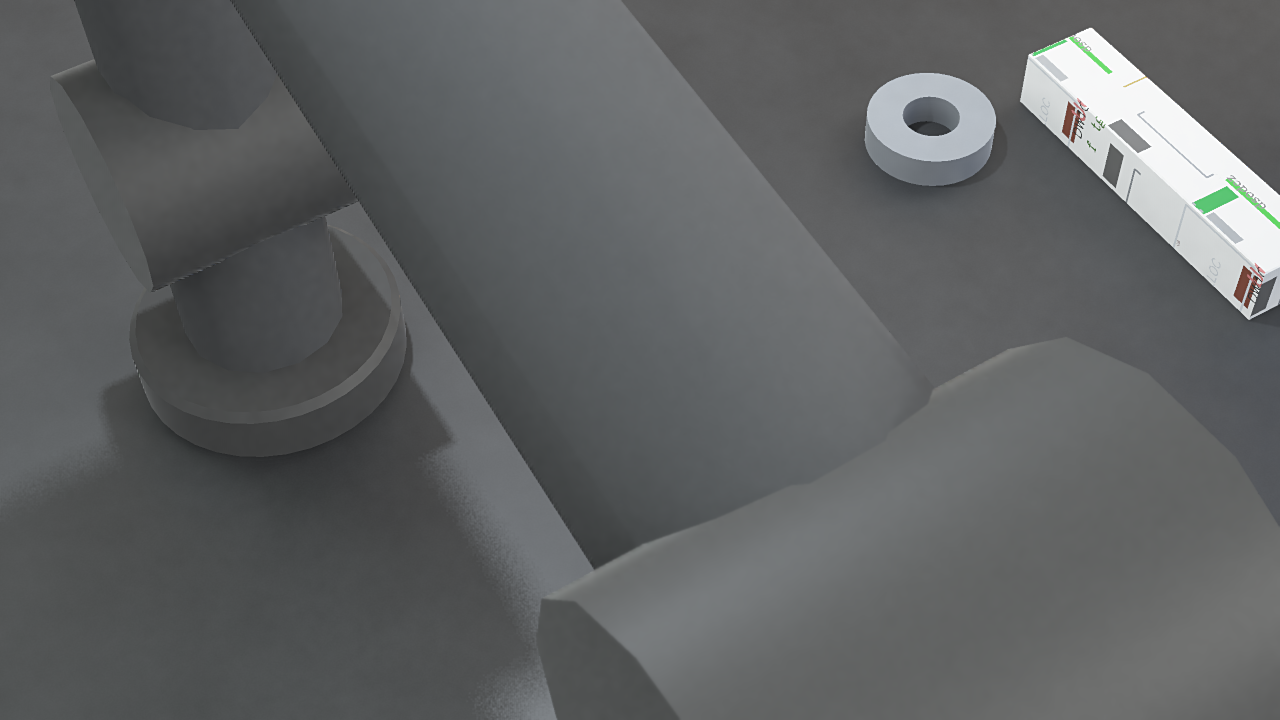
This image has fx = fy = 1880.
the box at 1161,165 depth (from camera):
39.5 inches
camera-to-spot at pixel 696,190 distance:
15.5 inches
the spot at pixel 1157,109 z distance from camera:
40.5 inches
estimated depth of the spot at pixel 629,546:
14.5 inches
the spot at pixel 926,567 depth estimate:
12.9 inches
